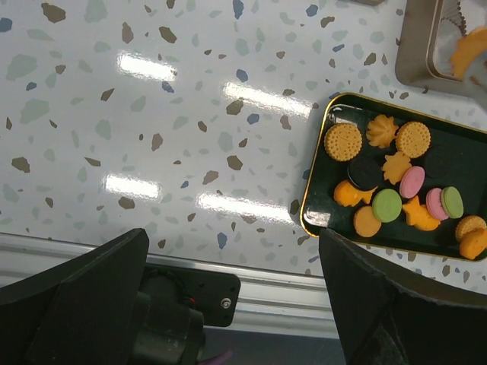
1. To set a cup down as far from the dark round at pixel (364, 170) as possible, which side of the image should it go on, right or left?
left
2. Does the orange cookie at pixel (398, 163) appear somewhere other than right of the photo's centre?
no
3. To hold on to the dark round for as long as possible while panning, which way should the camera go, right or left?
right
